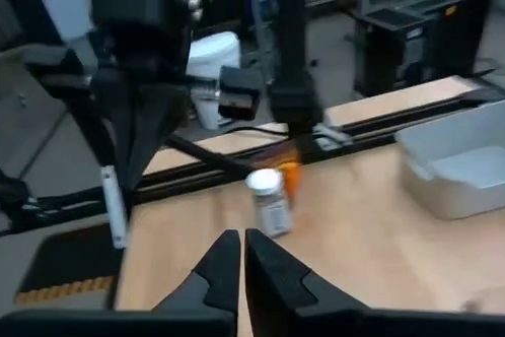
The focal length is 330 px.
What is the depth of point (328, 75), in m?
2.865
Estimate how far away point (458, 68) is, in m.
2.188
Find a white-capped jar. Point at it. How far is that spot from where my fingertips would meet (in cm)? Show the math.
Where the fingertips would meet: at (240, 240), depth ≈ 10.9 cm
White-capped jar: at (264, 181), depth ≈ 46.6 cm
Forward = object depth - fingertip depth = 46.6 - 10.9 = 35.7 cm
Right of the fingertips ≈ 6.8 cm
Down from the fingertips ≈ -2.4 cm
Total distance = sqrt(forward^2 + right^2 + down^2) = sqrt(35.7^2 + 6.8^2 + (-2.4)^2) = 36.4 cm
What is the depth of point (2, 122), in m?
3.922
